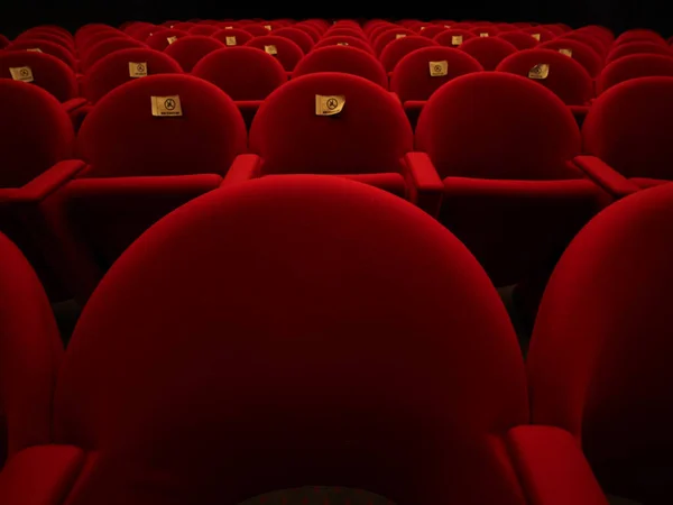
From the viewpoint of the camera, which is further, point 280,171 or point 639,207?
point 280,171

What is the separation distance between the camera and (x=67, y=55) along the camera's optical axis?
2.91 metres

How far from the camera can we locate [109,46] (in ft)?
9.64

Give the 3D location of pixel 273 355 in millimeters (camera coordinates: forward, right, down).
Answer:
(469, -62, 100)

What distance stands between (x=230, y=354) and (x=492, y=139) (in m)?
1.10

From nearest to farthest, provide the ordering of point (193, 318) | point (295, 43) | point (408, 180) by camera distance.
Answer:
1. point (193, 318)
2. point (408, 180)
3. point (295, 43)

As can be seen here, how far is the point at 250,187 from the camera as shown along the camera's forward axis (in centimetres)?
47

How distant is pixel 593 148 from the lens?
1361mm

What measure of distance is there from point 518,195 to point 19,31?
6.62m

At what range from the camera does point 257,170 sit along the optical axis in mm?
1235

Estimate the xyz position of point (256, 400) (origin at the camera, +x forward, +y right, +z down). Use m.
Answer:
(0.48, -0.08, 0.15)

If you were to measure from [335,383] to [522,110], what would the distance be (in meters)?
1.12

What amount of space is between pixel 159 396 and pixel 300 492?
512 millimetres

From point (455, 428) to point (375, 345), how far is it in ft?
0.36

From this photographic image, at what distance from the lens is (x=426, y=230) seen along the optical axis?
475 mm

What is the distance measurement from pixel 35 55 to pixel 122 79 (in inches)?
17.7

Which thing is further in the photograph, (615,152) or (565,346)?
(615,152)

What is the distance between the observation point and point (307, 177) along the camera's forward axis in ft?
1.59

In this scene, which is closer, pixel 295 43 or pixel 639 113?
pixel 639 113

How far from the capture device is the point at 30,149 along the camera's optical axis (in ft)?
4.37

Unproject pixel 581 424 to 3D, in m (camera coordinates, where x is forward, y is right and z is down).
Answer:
(0.50, 0.26, 0.18)

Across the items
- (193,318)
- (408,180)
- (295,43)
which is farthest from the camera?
(295,43)

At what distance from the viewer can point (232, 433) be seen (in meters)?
0.49
